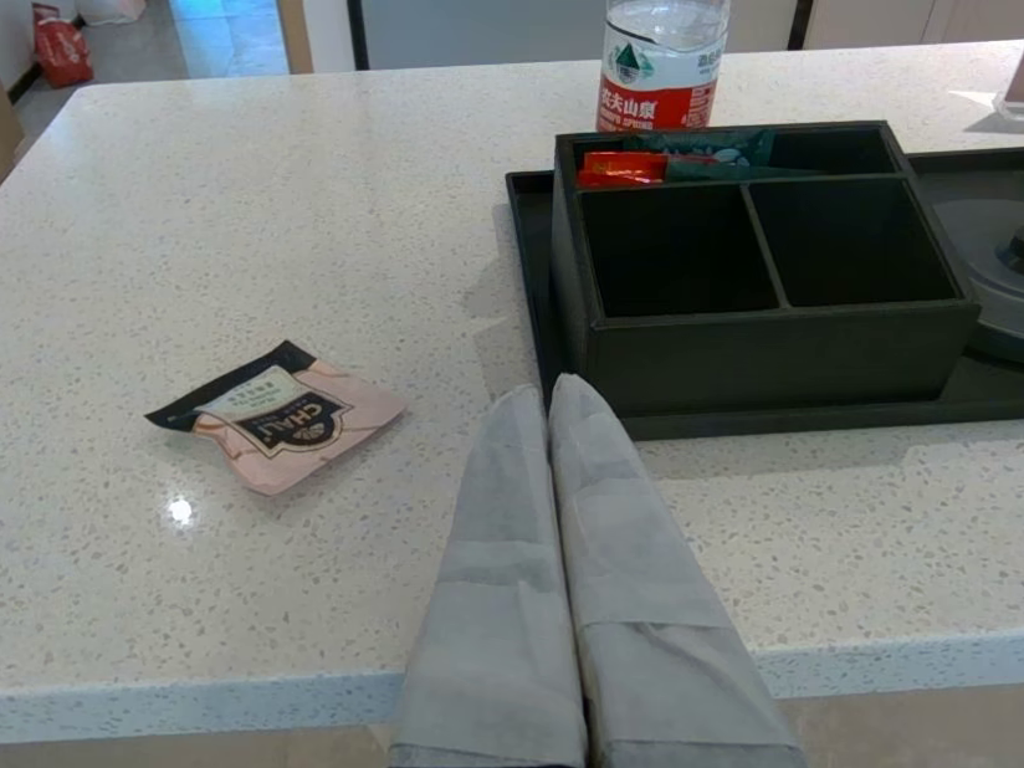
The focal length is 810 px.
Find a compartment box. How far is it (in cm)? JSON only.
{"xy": [764, 293], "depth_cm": 33.5}
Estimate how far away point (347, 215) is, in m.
0.519
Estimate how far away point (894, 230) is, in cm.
36.6
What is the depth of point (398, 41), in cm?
173.4
